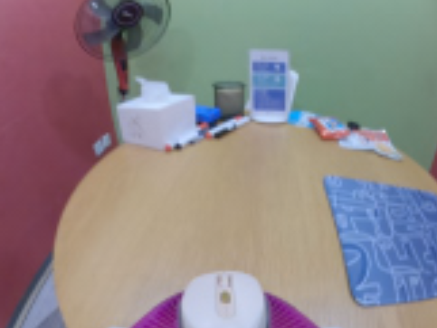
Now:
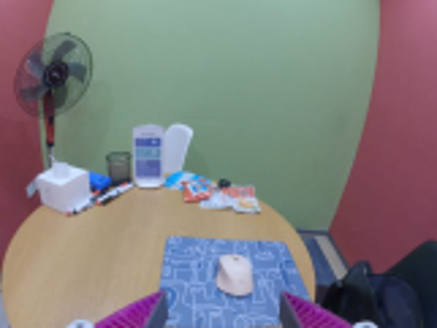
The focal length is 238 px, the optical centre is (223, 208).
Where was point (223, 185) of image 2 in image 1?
[353, 128]
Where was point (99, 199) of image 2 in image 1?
[209, 131]
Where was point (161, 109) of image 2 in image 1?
hidden
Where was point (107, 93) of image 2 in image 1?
[186, 40]
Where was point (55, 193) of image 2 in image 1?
[148, 123]
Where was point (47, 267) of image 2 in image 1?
[141, 219]
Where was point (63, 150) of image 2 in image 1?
hidden
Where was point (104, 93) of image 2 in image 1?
[183, 40]
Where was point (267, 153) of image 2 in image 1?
[366, 107]
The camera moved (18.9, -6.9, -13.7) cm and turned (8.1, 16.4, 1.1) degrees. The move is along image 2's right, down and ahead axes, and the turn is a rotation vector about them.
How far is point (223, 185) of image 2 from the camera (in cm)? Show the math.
Match in image 1: (353, 128)
Lens distortion: too large to triangulate
Depth ≈ 83.5 cm
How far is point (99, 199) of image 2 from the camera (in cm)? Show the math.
Match in image 1: (209, 131)
Lens distortion: too large to triangulate
Depth ≈ 64.0 cm
